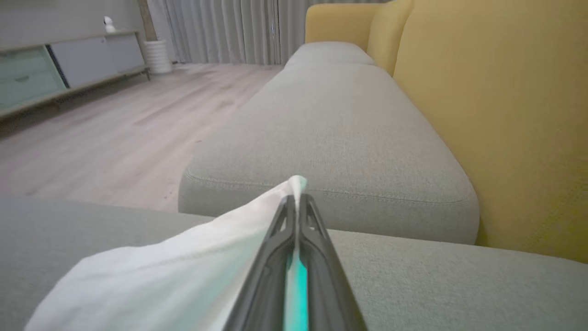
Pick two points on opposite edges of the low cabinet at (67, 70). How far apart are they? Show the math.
Real size ≈ 36.5 cm
Edges: (60, 41), (74, 92)
Size in the image = √((74 − 60)² + (92 − 41)²) = 53 px
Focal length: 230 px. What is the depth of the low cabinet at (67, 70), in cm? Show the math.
Depth = focal length × real size / size in the image = 230 × 36.5 / 53 = 158.4 cm
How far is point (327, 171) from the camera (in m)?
0.391
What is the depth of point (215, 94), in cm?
198.6
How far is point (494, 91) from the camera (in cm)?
40.9
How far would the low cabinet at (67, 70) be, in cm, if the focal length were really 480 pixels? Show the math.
Depth = focal length × real size / size in the image = 480 × 36.5 / 53 = 330.6 cm
